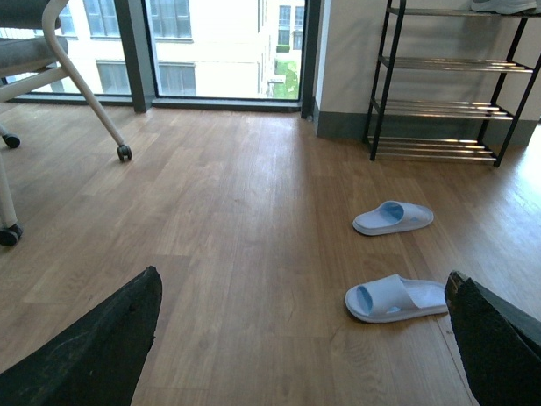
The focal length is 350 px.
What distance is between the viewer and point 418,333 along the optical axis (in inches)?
26.67

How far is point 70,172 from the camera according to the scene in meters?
1.237

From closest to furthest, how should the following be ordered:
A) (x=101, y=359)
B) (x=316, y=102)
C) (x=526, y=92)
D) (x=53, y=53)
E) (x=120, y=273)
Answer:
(x=101, y=359)
(x=120, y=273)
(x=53, y=53)
(x=526, y=92)
(x=316, y=102)

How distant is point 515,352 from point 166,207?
3.396 feet

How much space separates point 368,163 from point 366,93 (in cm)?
32.9

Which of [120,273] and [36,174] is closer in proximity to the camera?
[120,273]

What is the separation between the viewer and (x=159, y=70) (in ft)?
6.736

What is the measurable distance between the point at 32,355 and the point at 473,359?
0.325 feet

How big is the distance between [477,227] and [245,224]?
647 millimetres

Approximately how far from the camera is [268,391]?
0.579 metres

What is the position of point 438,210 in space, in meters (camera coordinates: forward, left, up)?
(1.046, -0.505, -0.024)

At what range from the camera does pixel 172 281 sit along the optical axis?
2.578 ft

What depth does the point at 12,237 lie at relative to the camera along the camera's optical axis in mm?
898

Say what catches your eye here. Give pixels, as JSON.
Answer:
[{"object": "wheeled chair", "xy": [40, 51]}, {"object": "rack", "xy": [440, 66]}, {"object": "grey shoe", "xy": [506, 2]}]

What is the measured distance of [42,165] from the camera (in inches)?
50.53

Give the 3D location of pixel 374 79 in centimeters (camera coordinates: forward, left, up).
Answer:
(139.7, -41.7, 49.4)

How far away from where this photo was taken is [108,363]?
0.242 feet

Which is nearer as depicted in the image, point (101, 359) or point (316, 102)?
point (101, 359)
